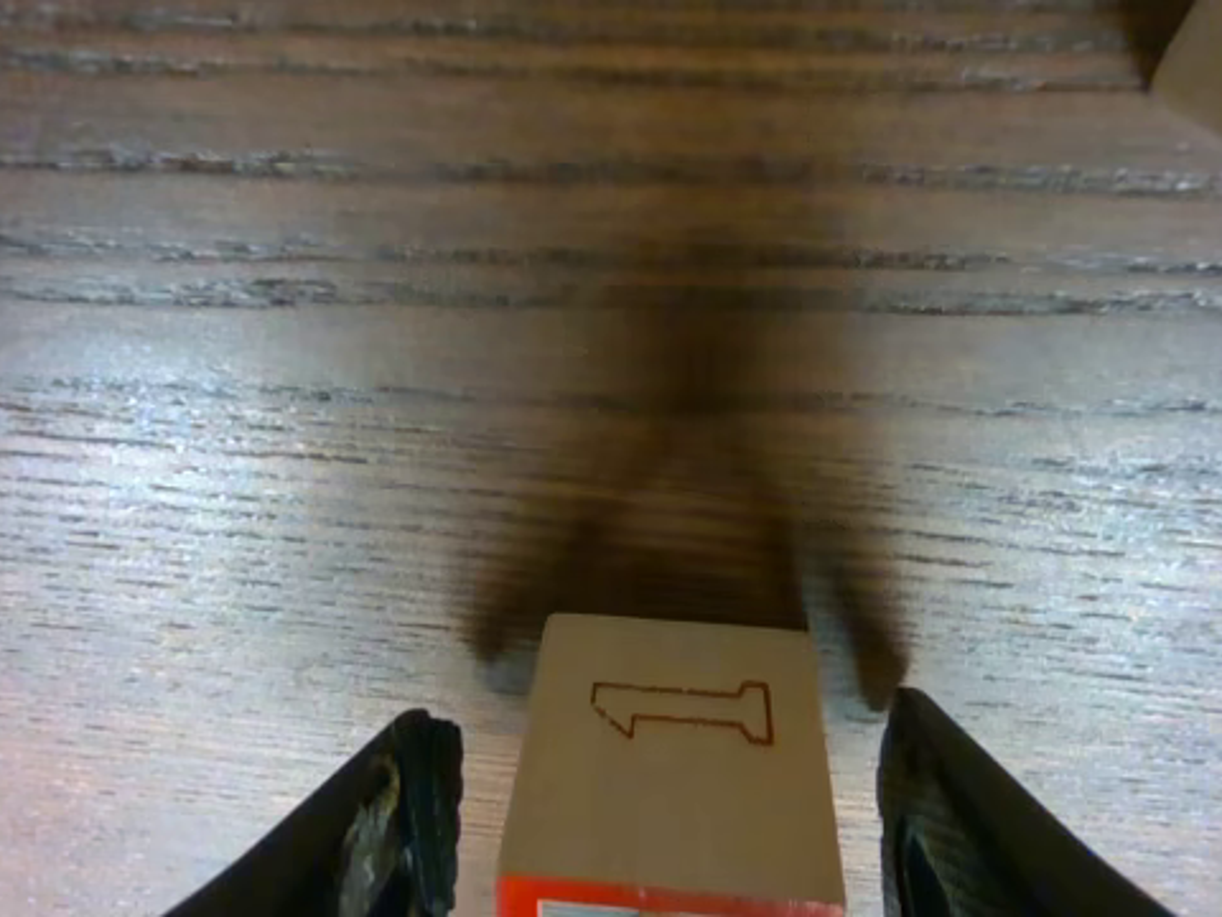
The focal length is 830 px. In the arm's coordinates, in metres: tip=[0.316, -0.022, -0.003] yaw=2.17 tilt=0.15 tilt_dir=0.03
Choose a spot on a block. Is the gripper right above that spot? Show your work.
Block: pixel (670, 803)
Where the gripper would land: (637, 704)
Offset right in the image ≈ 0.004 m
Offset up in the image ≈ 0.015 m (as if seen from straight overhead; perspective puts the point's pixel below the landing spot)
Image right, in the arm's axes = (cos(yaw), sin(yaw)) = (cos(2.17), sin(2.17)) = (-0.564, 0.826)
Image up, in the arm's axes = (-sin(yaw), cos(yaw)) = (-0.826, -0.564)
Move = offset right × image right + offset up × image up = 0.004 × (-0.564, 0.826) + 0.015 × (-0.826, -0.564) = (-0.015, -0.005) m
Target = tip + move = (0.316, -0.022) + (-0.015, -0.005) = (0.301, -0.027) m
Length of the move = √((-0.015)² + (-0.005)²) = 0.016 m
Lined up (within 0.02 m)? 0.016 < 0.02, so yes
